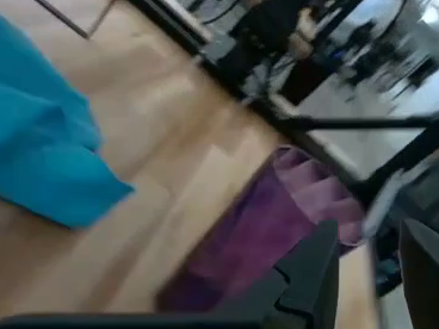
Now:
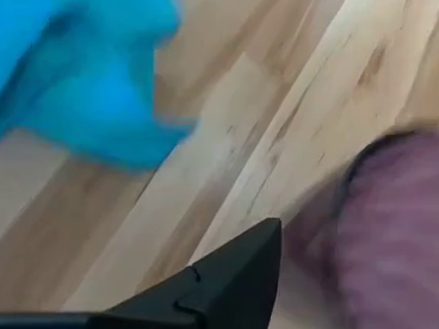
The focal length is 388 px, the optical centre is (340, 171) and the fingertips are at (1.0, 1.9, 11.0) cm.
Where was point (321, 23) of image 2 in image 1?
[192, 167]
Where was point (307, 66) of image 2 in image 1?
[187, 188]
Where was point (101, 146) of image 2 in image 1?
[56, 200]
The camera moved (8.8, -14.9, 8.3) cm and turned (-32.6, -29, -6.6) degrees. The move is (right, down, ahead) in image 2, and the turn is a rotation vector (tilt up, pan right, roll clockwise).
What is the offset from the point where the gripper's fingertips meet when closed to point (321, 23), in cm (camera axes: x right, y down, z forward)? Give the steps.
Match in image 1: (192, 167)
Lens distortion: small
Corrected for the turn = (192, 167) rotated by (32.6, 29, 6.6) degrees = (409, -88)
Disparity in y = -88 − 23 = -111 px
Pixels from centre = -88 − 171 = -259 px
Depth = (focal length × move down − pixels from centre × move ahead) / disparity = (388 × (-14.9) − (-259) × 8.3) / (-111) = (-5781.2 − (-2149.7)) / (-111) = -3631.5 / (-111) = 32.7 cm
Right of the camera = (x − centre x) × depth / focal length = (321 − 340) × 32.7 / 388 = -1.6 cm
Down from the camera = (y − centre y) × depth / focal length = (23 − 171) × 32.7 / 388 = -12.5 cm
Offset = (right, down, depth) − fingertips = (-1.6, -12.5, 32.7) − (1.0, 1.9, 11.0) = (-2.6, -14.4, 21.7) cm
If I closed now, would that point be between the fingertips? no
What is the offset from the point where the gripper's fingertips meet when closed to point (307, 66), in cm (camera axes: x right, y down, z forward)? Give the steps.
Match in image 1: (187, 188)
Lens distortion: small
Corrected for the turn = (187, 188) rotated by (32.6, 29, 6.6) degrees = (402, -60)
Disparity in y = -60 − 66 = -126 px
Pixels from centre = -60 − 171 = -231 px
Depth = (focal length × move down − pixels from centre × move ahead) / disparity = (388 × (-14.9) − (-231) × 8.3) / (-126) = (-5781.2 − (-1917.3)) / (-126) = -3863.9 / (-126) = 30.7 cm
Right of the camera = (x − centre x) × depth / focal length = (307 − 340) × 30.7 / 388 = -2.6 cm
Down from the camera = (y − centre y) × depth / focal length = (66 − 171) × 30.7 / 388 = -8.3 cm
Offset = (right, down, depth) − fingertips = (-2.6, -8.3, 30.7) − (1.0, 1.9, 11.0) = (-3.6, -10.2, 19.7) cm
If I closed now, would that point be between the fingertips? no
